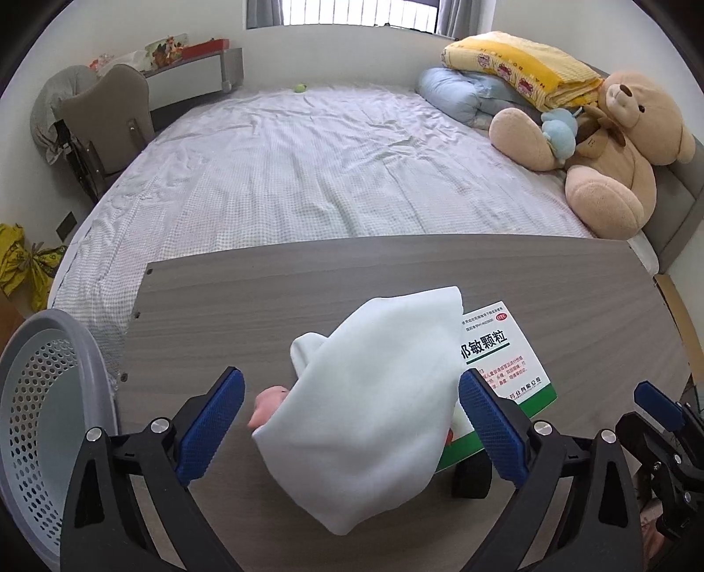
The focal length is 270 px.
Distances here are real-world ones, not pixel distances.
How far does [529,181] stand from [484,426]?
791 millimetres

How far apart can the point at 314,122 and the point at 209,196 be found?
1.451 feet

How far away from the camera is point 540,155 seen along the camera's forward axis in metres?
0.617

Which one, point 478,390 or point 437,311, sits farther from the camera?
point 437,311

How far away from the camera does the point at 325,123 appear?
0.677 meters

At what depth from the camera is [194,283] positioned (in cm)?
20.0

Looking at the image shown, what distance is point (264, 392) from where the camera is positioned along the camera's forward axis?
13.6cm

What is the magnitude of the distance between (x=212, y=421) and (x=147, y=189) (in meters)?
0.623

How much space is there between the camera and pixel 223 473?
122mm

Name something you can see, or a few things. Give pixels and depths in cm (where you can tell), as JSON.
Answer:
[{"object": "bed", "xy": [308, 167], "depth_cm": 49.5}, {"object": "chair", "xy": [110, 110]}, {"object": "white tissue", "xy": [374, 396], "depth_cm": 11.2}, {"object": "grey wooden table", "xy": [264, 286], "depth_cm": 20.3}, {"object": "teddy bear", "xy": [616, 145]}, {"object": "grey perforated trash basket", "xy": [49, 396]}]

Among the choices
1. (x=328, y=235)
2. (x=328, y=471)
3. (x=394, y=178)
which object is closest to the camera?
(x=328, y=471)

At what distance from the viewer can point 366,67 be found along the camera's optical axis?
1133mm

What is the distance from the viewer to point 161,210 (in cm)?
40.2

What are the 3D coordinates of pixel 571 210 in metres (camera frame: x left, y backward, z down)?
(-0.622, -0.550, -0.240)

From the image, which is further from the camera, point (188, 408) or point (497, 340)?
point (497, 340)

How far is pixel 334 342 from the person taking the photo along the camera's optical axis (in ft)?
0.372

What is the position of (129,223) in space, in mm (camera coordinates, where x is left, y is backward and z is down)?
(432, -375, -137)

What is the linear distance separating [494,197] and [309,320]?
1.697ft
